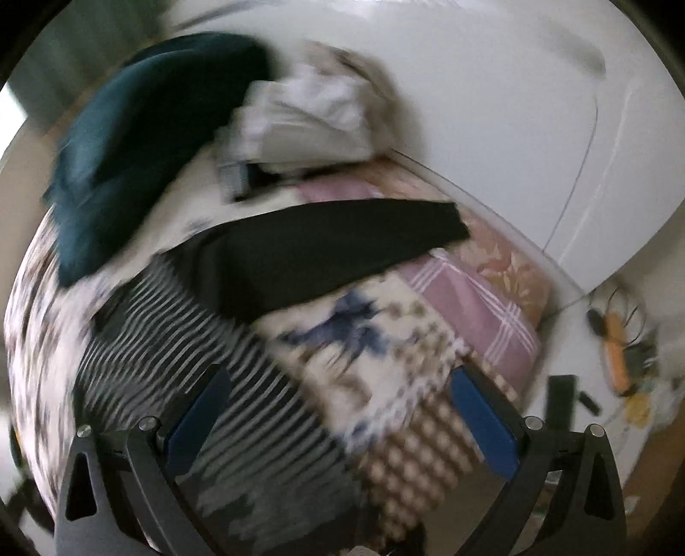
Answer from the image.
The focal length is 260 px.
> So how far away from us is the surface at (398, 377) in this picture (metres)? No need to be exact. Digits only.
0.20
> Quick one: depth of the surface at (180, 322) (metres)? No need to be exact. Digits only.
0.23
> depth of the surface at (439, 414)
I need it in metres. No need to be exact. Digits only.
0.18
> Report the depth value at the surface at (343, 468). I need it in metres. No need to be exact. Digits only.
0.17
